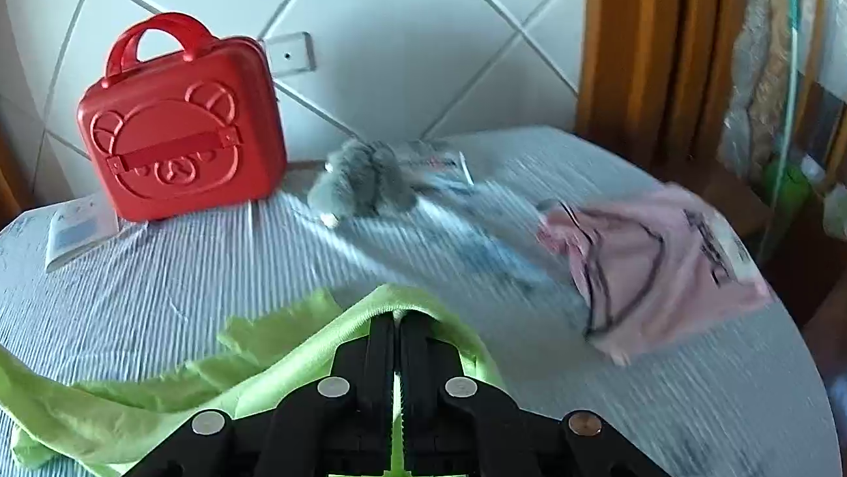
From the camera's view, to catch the white booklet before it topples sideways into the grey plush toy, put the support on its right or left side?
Answer: right
If a list named the red plastic case at (181, 132) as the compact one and the grey plush toy as the bulky one, would the list contain an error?
Answer: yes
When grasped by the same hand, would the red plastic case at (181, 132) stick out less far from the fingers than the grey plush toy?
Answer: no
A tray lid slides in from the camera's right side. Which is hidden first: the grey plush toy or the white booklet?
Answer: the grey plush toy
